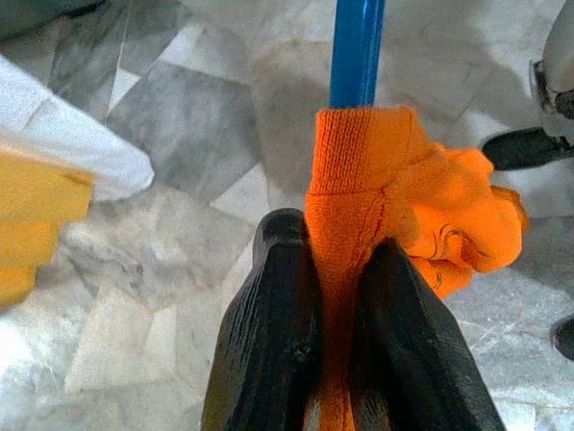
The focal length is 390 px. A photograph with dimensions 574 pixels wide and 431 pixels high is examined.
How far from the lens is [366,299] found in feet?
0.216

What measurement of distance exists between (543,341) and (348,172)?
28.18 inches

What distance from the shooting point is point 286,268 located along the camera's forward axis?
0.065 metres

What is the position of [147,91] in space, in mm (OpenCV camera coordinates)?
(-378, -335, 1046)

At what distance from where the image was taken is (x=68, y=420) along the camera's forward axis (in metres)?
1.031

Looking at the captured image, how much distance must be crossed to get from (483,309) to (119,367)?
2.793 ft

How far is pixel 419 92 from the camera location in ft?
2.468

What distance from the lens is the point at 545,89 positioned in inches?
14.75

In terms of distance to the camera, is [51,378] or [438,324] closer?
[438,324]

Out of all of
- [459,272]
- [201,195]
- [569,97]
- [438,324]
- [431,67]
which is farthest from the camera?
[201,195]

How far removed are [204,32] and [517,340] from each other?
0.973 m

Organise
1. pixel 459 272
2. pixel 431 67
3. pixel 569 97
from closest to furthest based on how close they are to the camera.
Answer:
pixel 459 272, pixel 569 97, pixel 431 67

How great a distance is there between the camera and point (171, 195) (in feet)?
3.185

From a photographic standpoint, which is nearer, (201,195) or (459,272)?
(459,272)

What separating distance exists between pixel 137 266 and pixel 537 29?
100.8cm

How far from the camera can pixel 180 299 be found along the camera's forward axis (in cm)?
92.5

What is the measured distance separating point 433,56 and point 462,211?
0.748 meters

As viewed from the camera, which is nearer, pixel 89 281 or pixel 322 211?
pixel 322 211

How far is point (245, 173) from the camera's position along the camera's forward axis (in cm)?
89.2

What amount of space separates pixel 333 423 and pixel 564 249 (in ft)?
2.306

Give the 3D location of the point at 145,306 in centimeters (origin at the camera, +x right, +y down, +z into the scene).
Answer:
(-35.1, 22.5, 96.5)

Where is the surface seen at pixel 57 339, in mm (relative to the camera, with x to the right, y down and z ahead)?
(-637, 342, 1083)

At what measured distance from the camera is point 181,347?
0.908 metres
